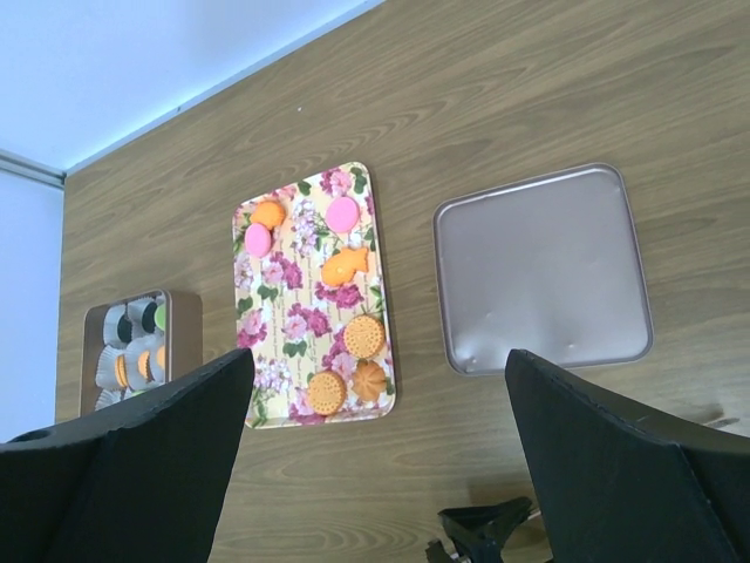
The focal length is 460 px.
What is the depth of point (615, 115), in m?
0.43
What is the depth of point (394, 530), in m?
0.48
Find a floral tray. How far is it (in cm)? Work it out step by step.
Position in the image: (293, 317)
Opposite edges: (296, 184), (323, 422)
Size in pixels = sqrt((323 - 296)^2 + (422 - 184)^2) = 240 px
Physical size ≈ 29.2 cm
Depth = focal length * physical size / size in pixels = 460 * 29.2 / 240 = 56.0 cm
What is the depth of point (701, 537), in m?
0.06
